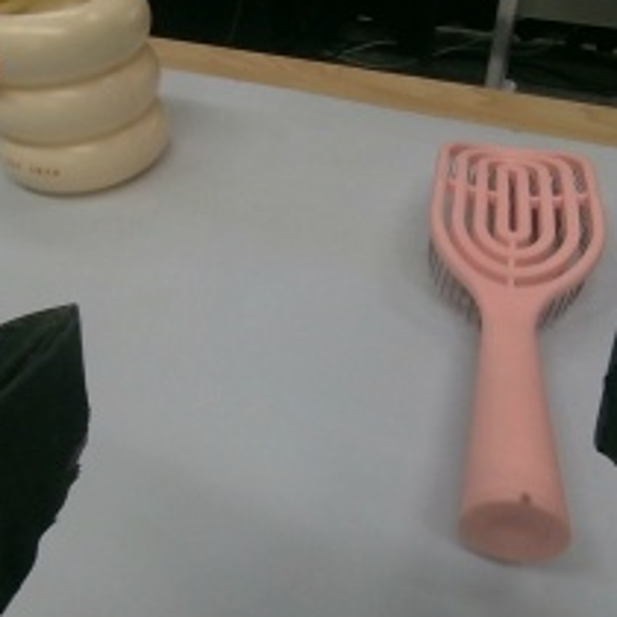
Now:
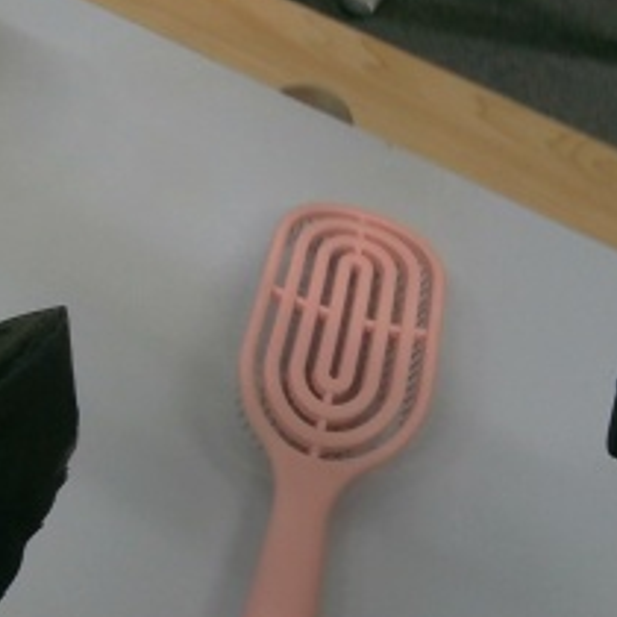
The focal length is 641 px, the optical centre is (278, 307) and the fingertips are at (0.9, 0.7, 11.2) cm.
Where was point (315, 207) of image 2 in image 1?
[466, 143]
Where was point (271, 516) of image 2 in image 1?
[482, 336]
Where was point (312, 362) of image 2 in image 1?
[493, 223]
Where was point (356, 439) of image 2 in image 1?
[545, 268]
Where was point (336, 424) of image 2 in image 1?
[524, 261]
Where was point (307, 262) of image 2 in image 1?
[470, 168]
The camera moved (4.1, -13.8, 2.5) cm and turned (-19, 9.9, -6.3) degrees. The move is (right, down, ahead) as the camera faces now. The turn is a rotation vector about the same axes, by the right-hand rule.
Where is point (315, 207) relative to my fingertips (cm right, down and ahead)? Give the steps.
In image 1: (466, 143)
Lens distortion: small
With the camera's turn undone = (466, 143) rotated by (19, -9.9, 6.3) degrees = (399, -82)
Shift in y = -82 − 207 = -289 px
Pixels from centre = -82 − 307 = -389 px
Depth = (focal length × move down − pixels from centre × move ahead) / shift = (641 × (-13.8) − (-389) × 2.5) / (-289) = (-8845.8 − (-972.5)) / (-289) = -7873.3 / (-289) = 27.2 cm
Right of the camera = (x − centre x) × depth / focal length = (315 − 278) × 27.2 / 641 = 1.6 cm
Down from the camera = (y − centre y) × depth / focal length = (207 − 307) × 27.2 / 641 = -4.2 cm
Offset = (right, down, depth) − fingertips = (1.6, -4.2, 27.2) − (0.9, 0.7, 11.2) = (0.7, -4.9, 16.0) cm
Between the fingers? no
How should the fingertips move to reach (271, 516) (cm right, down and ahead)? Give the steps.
In image 1: (482, 336)
Lens distortion: small
With the camera's turn undone = (482, 336) rotated by (19, -9.9, 6.3) degrees = (377, 138)
Shift in y = 138 − 516 = -378 px
Pixels from centre = 138 − 307 = -169 px
Depth = (focal length × move down − pixels from centre × move ahead) / shift = (641 × (-13.8) − (-169) × 2.5) / (-378) = (-8845.8 − (-422.5)) / (-378) = -8423.3 / (-378) = 22.3 cm
Right of the camera = (x − centre x) × depth / focal length = (271 − 278) × 22.3 / 641 = -0.2 cm
Down from the camera = (y − centre y) × depth / focal length = (516 − 307) × 22.3 / 641 = 7.3 cm
Offset = (right, down, depth) − fingertips = (-0.2, 7.3, 22.3) − (0.9, 0.7, 11.2) = (-1.1, 6.6, 11.1) cm
Between the fingers? no
